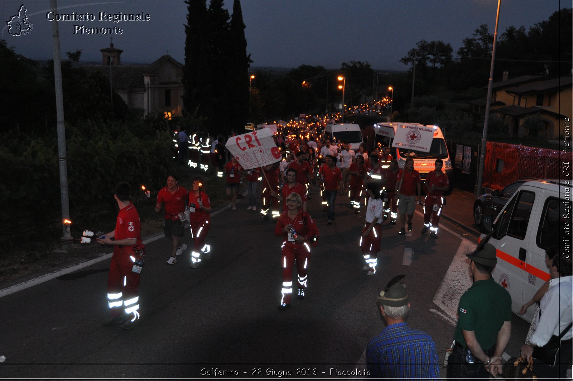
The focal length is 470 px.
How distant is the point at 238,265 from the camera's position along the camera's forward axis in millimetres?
9211

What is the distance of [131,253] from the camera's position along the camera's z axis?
240 inches

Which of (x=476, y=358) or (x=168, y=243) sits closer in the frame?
(x=476, y=358)

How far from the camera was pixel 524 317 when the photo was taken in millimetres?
5906

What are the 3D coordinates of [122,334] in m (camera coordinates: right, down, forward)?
(-2.13, 1.87, 6.06)

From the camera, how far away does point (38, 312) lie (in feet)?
21.7

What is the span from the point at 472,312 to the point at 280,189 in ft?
41.1

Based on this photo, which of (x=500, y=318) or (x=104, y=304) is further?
(x=104, y=304)

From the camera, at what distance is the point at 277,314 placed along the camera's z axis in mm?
6812

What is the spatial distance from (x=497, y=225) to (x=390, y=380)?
4.32 m

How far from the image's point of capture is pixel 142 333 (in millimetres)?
6109

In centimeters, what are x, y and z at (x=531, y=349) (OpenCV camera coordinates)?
(205, 133, 391)

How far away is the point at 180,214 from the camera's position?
880 centimetres

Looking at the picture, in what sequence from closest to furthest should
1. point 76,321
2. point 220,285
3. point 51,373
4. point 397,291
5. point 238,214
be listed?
point 397,291 → point 51,373 → point 76,321 → point 220,285 → point 238,214

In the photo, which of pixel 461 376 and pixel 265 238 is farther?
pixel 265 238

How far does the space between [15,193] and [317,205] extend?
9782 mm

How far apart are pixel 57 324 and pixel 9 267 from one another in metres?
3.03

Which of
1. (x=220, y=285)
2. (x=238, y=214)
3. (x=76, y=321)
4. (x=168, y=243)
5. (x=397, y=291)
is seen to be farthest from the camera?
(x=238, y=214)

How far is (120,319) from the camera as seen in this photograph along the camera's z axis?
6.25 metres

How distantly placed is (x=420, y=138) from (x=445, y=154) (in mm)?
6535

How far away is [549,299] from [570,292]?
6.6 inches

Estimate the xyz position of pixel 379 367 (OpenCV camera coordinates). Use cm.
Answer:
(60, 114, 301)

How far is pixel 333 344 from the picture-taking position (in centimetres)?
589
